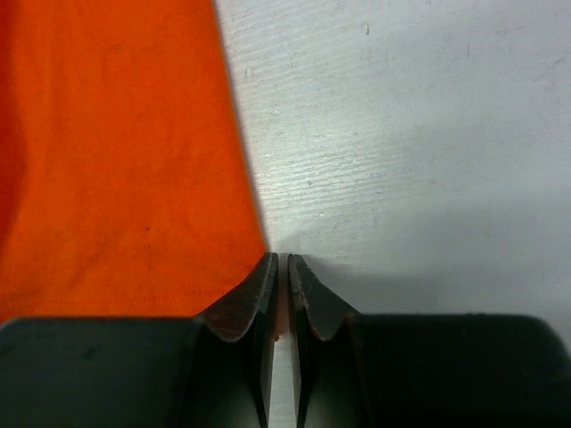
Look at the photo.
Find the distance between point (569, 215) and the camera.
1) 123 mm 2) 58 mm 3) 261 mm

1) 123 mm

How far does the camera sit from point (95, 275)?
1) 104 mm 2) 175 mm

2) 175 mm

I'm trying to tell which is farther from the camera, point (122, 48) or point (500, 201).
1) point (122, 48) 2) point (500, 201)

1) point (122, 48)

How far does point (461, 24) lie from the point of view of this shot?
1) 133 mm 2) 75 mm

1) 133 mm

